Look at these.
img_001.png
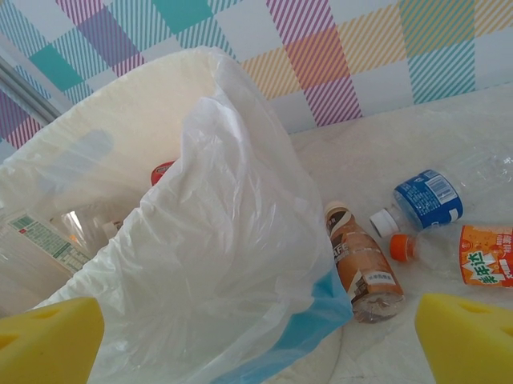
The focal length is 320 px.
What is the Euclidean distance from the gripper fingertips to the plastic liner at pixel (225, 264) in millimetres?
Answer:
46
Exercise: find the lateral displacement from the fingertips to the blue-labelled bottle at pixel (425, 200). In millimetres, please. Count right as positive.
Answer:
184
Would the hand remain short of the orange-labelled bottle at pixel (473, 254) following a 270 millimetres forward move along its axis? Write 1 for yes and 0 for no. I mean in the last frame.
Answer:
0
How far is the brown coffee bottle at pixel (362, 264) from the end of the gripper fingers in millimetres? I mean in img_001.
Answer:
258
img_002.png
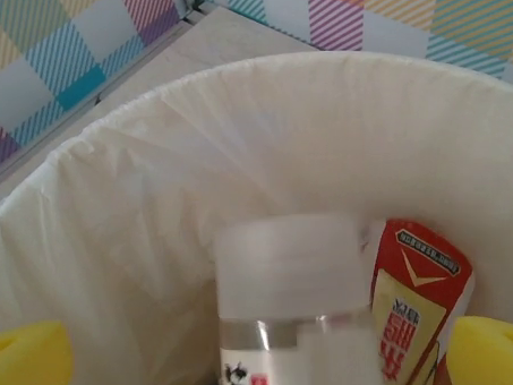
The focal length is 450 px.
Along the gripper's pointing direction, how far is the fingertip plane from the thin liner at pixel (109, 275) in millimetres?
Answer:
115
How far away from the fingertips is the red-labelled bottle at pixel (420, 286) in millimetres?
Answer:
170
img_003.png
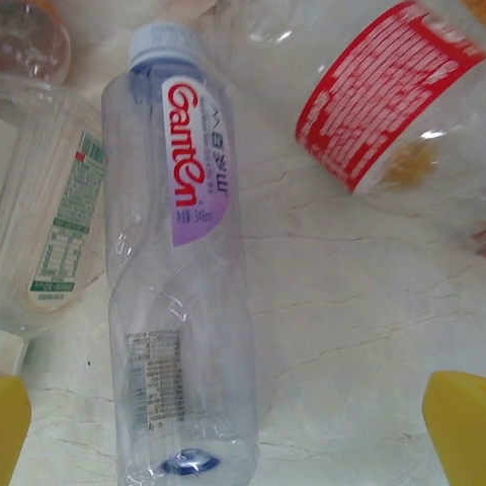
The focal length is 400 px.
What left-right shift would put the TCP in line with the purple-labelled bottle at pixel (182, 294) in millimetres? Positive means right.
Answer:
-15
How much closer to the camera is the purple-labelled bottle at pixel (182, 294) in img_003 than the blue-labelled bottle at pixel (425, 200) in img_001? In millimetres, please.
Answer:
194
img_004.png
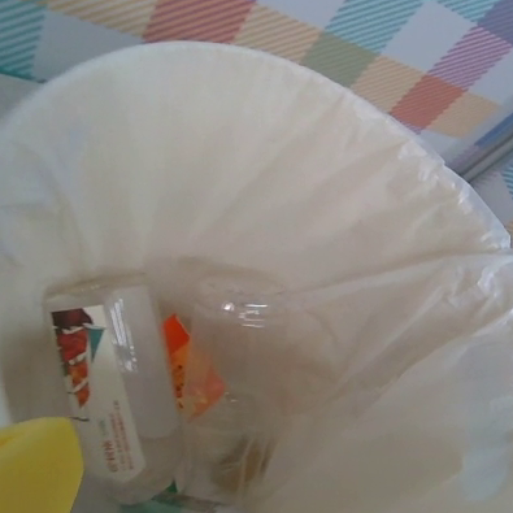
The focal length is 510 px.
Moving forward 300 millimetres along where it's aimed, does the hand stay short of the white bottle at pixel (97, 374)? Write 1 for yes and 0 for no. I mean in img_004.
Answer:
0
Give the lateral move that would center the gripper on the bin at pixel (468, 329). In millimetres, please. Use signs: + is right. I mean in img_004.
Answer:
80
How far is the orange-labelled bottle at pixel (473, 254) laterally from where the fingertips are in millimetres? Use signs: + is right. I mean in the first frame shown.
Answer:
203
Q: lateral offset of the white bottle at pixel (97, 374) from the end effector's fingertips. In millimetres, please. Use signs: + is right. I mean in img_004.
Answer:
-145
